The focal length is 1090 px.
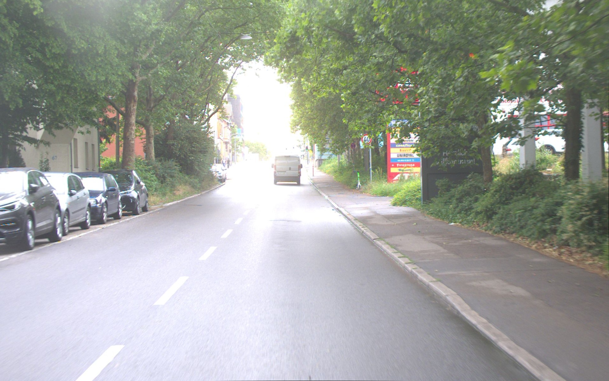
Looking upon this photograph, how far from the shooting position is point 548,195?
22602 millimetres

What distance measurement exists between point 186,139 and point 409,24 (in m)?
40.5

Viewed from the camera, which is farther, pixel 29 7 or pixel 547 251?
pixel 29 7

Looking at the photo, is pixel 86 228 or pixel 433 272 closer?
pixel 433 272

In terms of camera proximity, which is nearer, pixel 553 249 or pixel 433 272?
pixel 433 272

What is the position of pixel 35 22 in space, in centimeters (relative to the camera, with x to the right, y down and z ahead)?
(-935, -571, 3805)

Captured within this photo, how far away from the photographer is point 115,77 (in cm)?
3872

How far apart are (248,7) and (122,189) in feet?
81.1

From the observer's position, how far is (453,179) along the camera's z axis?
34439 millimetres

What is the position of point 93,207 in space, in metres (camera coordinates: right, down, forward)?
(-5.25, 0.51, 27.30)

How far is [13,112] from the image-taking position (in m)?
41.4

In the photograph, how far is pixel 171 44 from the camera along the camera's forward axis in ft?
165

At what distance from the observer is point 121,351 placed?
363 inches

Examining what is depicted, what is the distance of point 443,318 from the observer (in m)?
11.3

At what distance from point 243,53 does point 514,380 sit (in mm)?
65341

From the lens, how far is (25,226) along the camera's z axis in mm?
19849

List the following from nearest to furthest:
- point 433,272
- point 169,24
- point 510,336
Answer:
point 510,336, point 433,272, point 169,24

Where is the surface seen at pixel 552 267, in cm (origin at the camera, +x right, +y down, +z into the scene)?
(357, 114, 1550)

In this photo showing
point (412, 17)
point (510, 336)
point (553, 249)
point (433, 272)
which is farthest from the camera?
point (412, 17)

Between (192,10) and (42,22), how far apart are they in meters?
15.9

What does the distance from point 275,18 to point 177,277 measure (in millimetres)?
37240

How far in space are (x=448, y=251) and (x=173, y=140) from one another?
145ft

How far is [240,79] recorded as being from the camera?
254 feet
